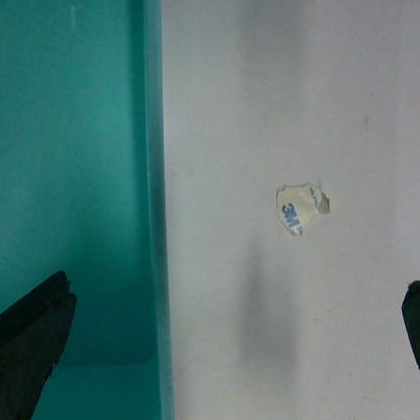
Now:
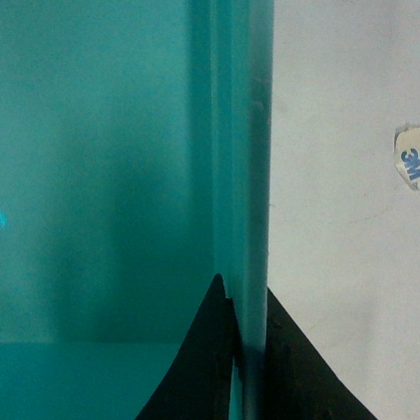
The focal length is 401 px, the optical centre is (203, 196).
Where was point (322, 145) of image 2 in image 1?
[221, 201]
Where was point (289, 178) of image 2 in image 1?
[197, 226]
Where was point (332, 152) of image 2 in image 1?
[229, 206]
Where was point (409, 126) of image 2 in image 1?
[286, 186]
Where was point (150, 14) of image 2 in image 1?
[87, 102]
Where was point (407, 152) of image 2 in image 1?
[286, 206]
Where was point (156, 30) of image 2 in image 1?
[92, 114]
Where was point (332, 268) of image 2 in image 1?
[234, 299]
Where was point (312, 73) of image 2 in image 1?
[212, 147]
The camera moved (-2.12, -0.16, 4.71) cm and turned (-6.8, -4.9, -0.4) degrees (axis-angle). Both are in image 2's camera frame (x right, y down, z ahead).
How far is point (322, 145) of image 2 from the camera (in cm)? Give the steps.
In image 1: (221, 201)
Lens distortion: small
With the camera's turn undone = (221, 201) rotated by (6.8, 4.9, 0.4) degrees = (256, 153)
Shift in x = 256 - 322 = -66 px
Pixels from centre = 256 - 203 = 53 px
Depth = (focal length · move right - pixels from centre · move ahead) / shift = (401 · (-2.12) - 53 · 4.71) / (-66) = (-850.12 - 249.63) / (-66) = -1099.75 / (-66) = 16.7 cm
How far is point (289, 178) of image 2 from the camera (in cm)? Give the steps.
In image 1: (197, 226)
Lens distortion: small
With the camera's turn undone = (197, 226) rotated by (6.8, 4.9, 0.4) degrees = (231, 178)
Shift in x = 231 - 289 = -58 px
Pixels from centre = 231 - 203 = 28 px
Depth = (focal length · move right - pixels from centre · move ahead) / shift = (401 · (-2.12) - 28 · 4.71) / (-58) = (-850.12 - 131.88) / (-58) = -982 / (-58) = 16.9 cm
